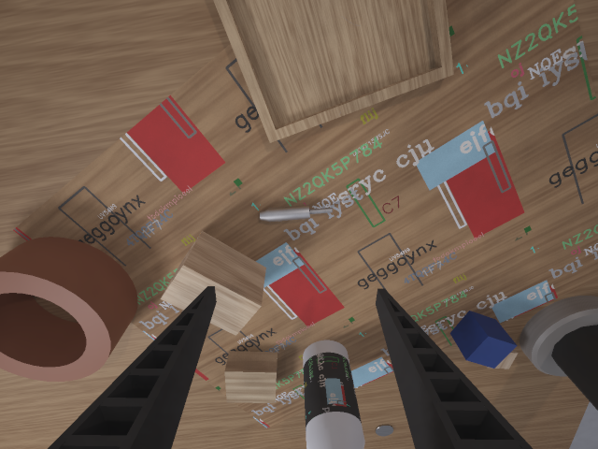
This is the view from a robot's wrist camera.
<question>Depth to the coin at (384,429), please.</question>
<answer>The camera is 37.9 cm from the coin at (384,429).</answer>
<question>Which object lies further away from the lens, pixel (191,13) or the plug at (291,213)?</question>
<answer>It's the plug at (291,213).</answer>
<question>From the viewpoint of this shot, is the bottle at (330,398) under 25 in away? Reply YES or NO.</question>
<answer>YES.</answer>
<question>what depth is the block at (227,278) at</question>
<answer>Looks like 22.5 cm.</answer>
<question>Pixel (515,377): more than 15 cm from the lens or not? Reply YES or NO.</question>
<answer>YES.</answer>
